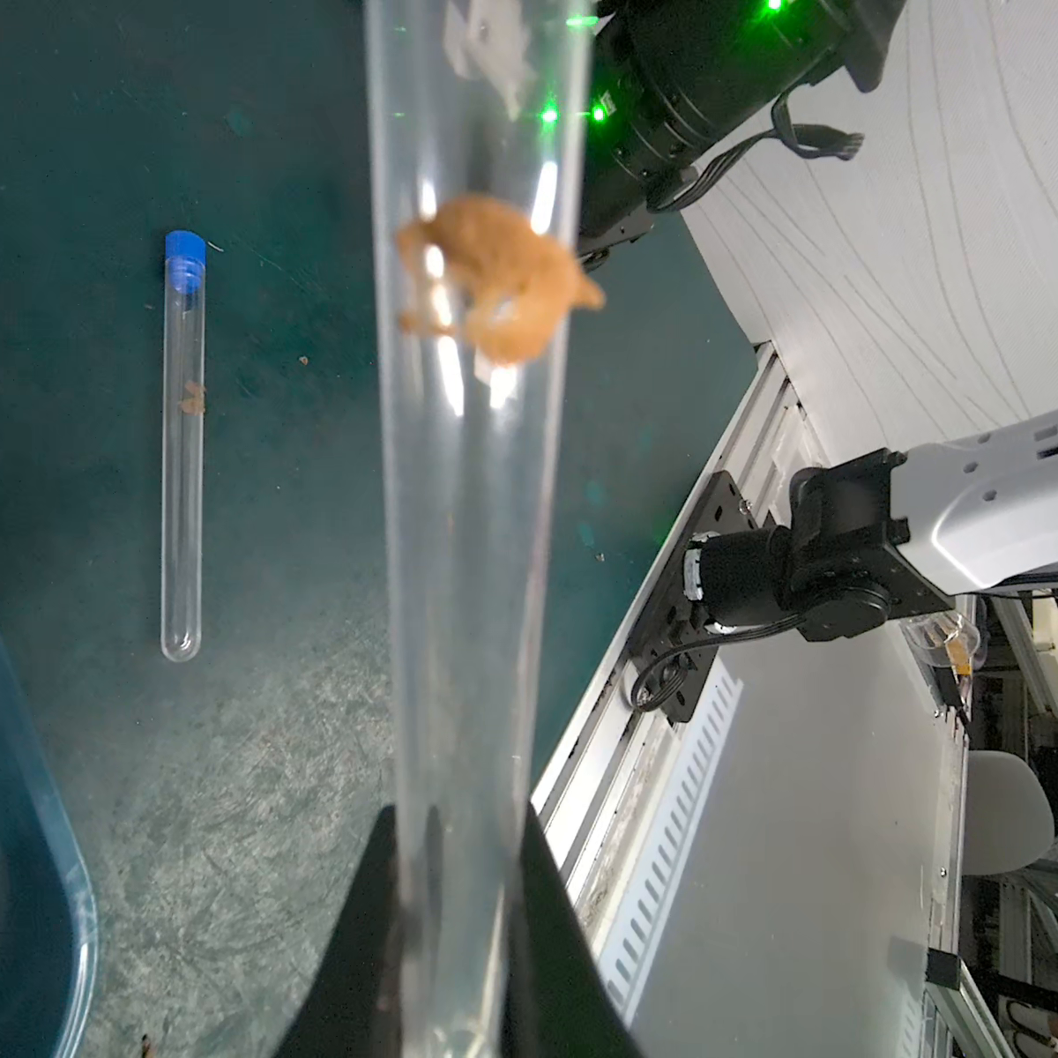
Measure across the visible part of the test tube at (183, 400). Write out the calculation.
True size ≈ 15.9 cm
Endpoints: (181, 660), (185, 231)
Size in pixels = √((185 − 181)² + (660 − 231)²) = 429 px
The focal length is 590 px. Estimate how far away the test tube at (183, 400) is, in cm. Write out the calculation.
Distance from the camera = focal length × true size / size in pixels = 590 × 15.9 / 429 = 21.9 cm
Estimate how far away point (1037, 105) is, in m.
0.414
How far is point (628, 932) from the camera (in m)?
0.335
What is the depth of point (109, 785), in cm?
20.2
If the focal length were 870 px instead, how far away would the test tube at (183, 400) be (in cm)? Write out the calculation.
Distance from the camera = focal length × true size / size in pixels = 870 × 15.9 / 429 = 32.2 cm
